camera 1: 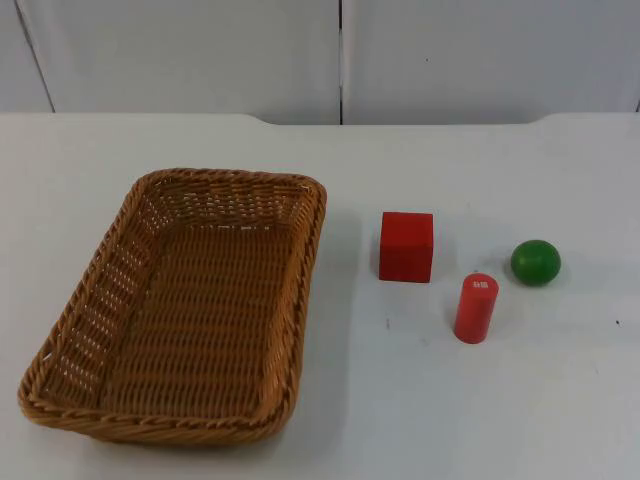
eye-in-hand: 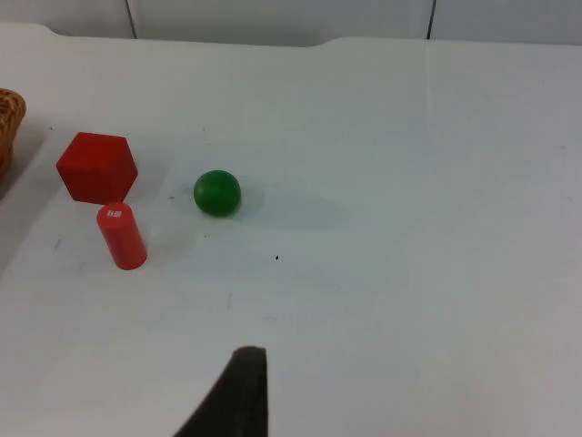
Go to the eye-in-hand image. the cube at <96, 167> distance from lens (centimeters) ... 50.8
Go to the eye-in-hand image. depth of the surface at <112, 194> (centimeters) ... 53.0
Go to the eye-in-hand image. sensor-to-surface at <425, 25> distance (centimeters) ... 71.8
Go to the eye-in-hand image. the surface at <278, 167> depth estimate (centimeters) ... 57.7
